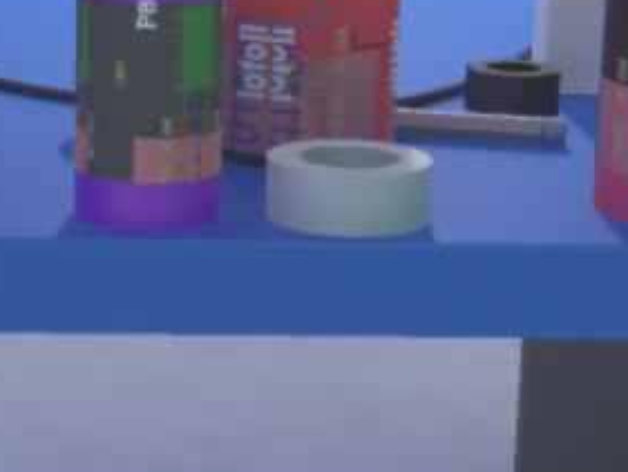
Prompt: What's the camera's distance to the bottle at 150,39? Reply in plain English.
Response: 81.0 centimetres, roughly.

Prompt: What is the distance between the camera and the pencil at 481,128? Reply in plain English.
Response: The camera is 96.1 centimetres from the pencil at 481,128.

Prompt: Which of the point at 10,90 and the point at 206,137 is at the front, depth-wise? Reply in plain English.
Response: The point at 206,137 is closer.

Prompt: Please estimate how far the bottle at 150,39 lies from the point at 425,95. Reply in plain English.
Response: approx 23.3 centimetres

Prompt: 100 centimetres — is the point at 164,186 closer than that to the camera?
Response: Yes

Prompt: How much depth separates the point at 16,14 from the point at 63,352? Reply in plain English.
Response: Looks like 169.2 centimetres.

